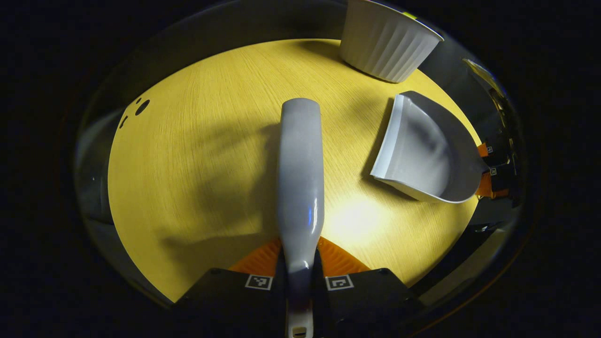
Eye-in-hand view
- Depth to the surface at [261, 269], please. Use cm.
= 7.1
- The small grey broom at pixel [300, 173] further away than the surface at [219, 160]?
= No.
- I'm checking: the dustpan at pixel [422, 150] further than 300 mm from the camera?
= No.
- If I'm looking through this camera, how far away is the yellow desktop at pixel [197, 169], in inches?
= 5.2
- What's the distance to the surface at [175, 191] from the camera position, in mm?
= 124
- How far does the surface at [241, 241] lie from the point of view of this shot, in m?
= 0.120
